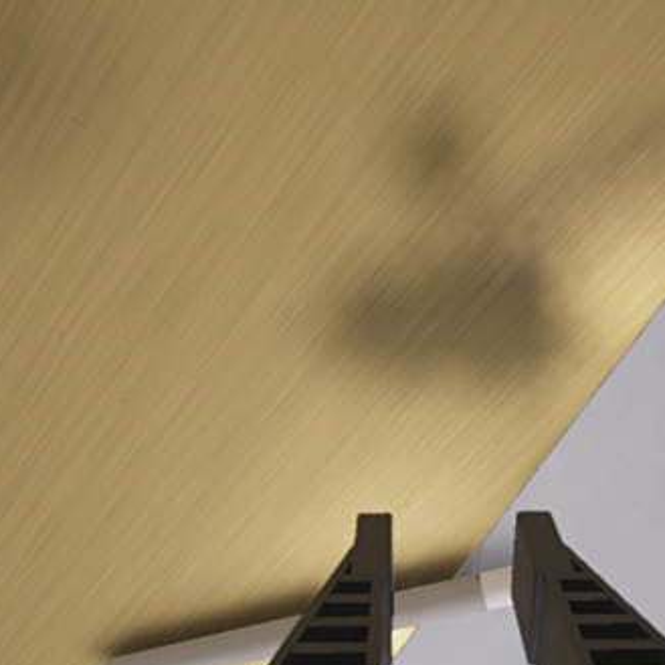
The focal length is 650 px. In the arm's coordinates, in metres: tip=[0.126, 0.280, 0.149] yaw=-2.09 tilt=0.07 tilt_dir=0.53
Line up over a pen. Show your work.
Pen: pixel (273, 631)
Going straight down, the gripper lands at: (448, 433)
Offset right in the picture ≈ -0.049 m
Offset up in the picture ≈ -0.059 m
Picture right, in the arm's axes = (cos(yaw), sin(yaw)) = (cos(-2.09), sin(-2.09)) = (-0.496, -0.868)
Picture up, in the arm's axes = (-sin(yaw), cos(yaw)) = (0.868, -0.496)
Move = offset right × picture right + offset up × picture up = -0.049 × (-0.496, -0.868) + (-0.059) × (0.868, -0.496) = (-0.027, 0.072) m
New position = tip + move = (0.126, 0.280) + (-0.027, 0.072) = (0.099, 0.352) m
Distance to move = √((-0.027)² + 0.072²) = 0.077 m
Lined up before moving (within 0.02 m)? 0.077 ≥ 0.02, so no
